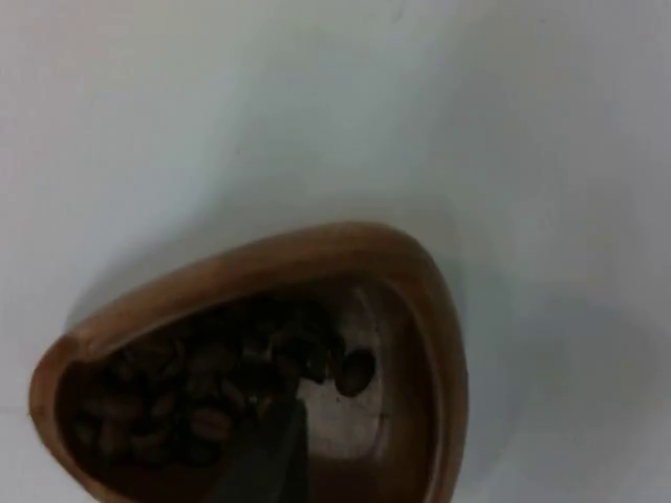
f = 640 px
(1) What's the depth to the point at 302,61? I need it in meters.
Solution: 0.150 m.
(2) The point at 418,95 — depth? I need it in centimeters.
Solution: 15.0 cm.
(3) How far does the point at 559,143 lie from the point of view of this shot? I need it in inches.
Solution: 6.0 in.
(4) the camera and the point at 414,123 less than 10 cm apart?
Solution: No.
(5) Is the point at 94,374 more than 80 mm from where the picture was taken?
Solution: Yes.
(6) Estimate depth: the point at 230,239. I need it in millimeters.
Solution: 156 mm.
